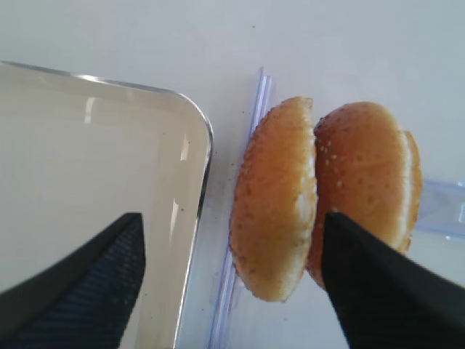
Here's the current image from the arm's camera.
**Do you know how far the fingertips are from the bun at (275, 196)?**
Distance is 22 millimeters.

